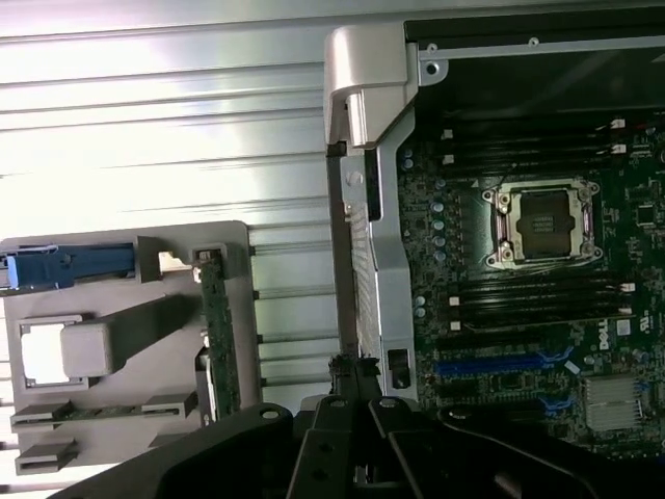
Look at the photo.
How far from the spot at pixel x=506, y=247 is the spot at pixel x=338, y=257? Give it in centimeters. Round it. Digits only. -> 14
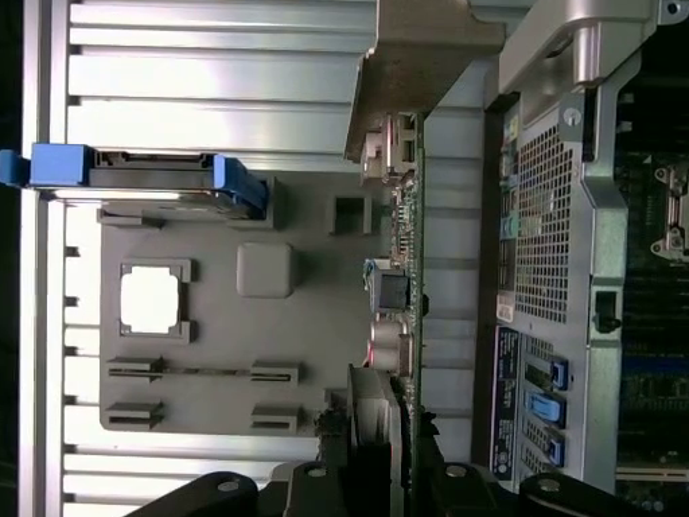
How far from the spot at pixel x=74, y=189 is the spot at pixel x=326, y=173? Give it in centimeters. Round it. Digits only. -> 19
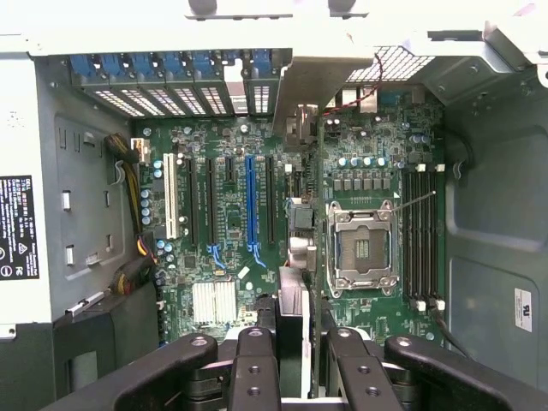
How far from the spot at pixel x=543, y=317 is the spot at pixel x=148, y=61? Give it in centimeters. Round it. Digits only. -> 33
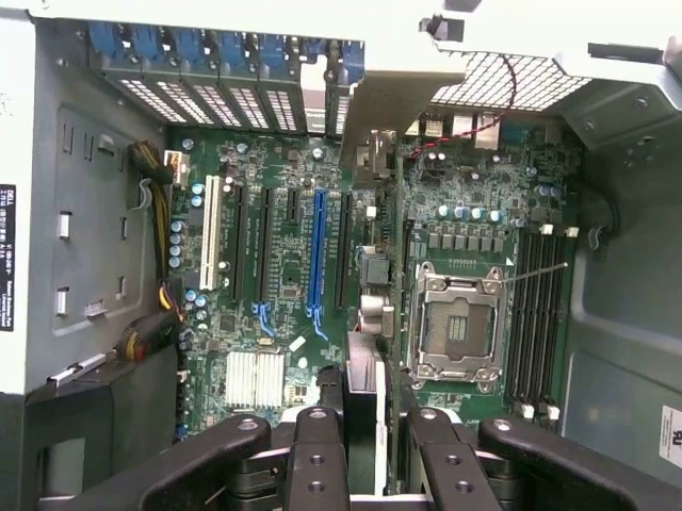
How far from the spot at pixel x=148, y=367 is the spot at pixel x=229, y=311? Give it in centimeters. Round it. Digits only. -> 8
